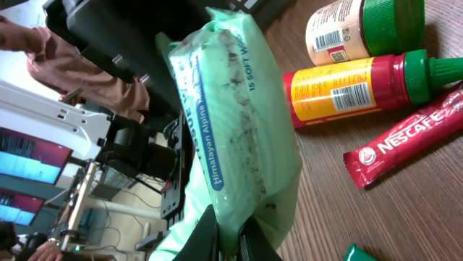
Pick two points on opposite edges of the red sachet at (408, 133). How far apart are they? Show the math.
True span ≈ 2.6 cm
Endpoints: (401, 121), (419, 151)
Span in pixels = √((419 − 401)² + (151 − 121)²) = 35 px
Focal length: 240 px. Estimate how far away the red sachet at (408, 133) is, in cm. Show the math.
Distance = focal length × true span / span in pixels = 240 × 2.6 / 35 = 17.8 cm
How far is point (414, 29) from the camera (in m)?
0.190
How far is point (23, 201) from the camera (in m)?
1.910
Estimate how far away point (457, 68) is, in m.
0.159
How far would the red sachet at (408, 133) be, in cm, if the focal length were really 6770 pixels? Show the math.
Distance = focal length × true span / span in pixels = 6770 × 2.6 / 35 = 502.9 cm
